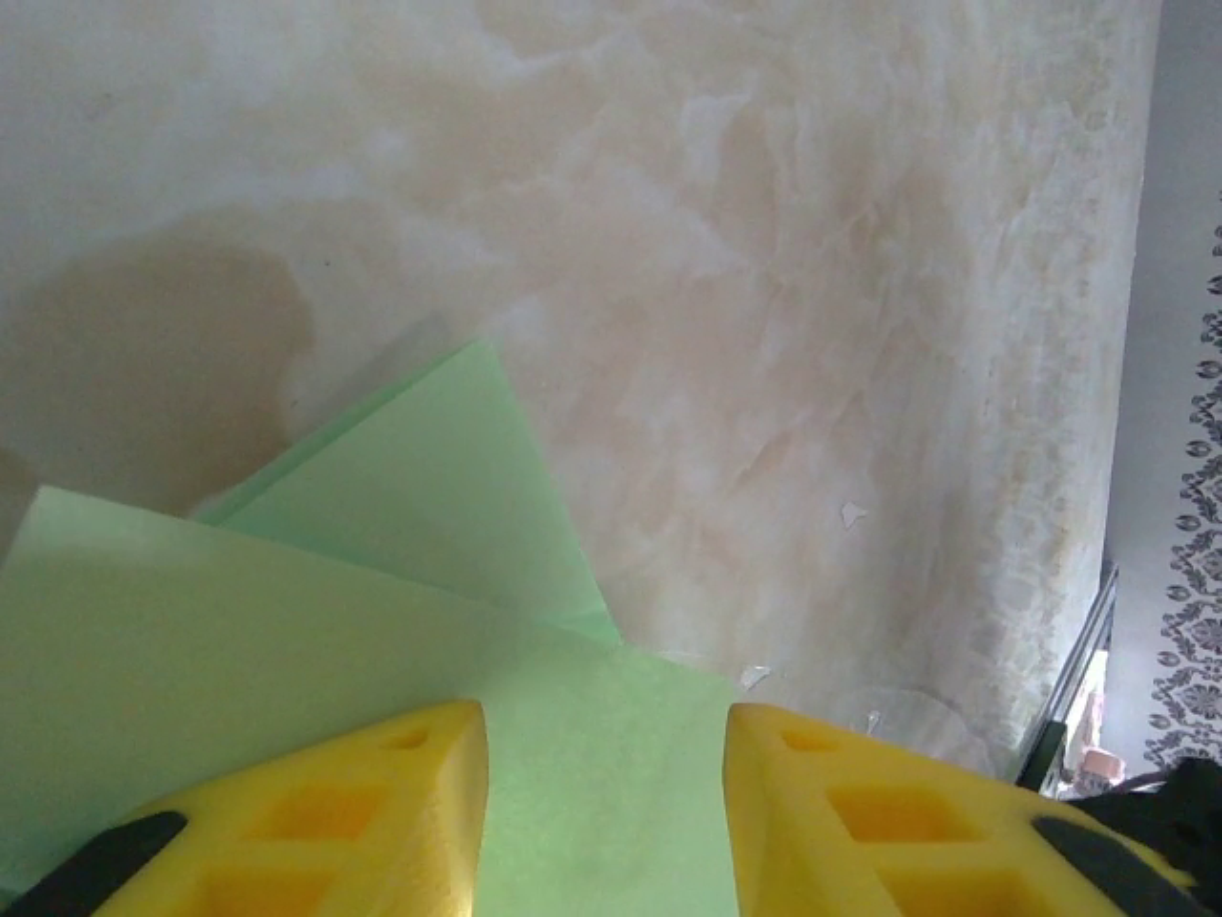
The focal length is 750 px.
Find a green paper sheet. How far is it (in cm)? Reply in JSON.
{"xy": [426, 486], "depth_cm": 8.9}
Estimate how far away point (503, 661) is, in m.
0.098
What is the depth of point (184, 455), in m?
0.069
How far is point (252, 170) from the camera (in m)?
0.071
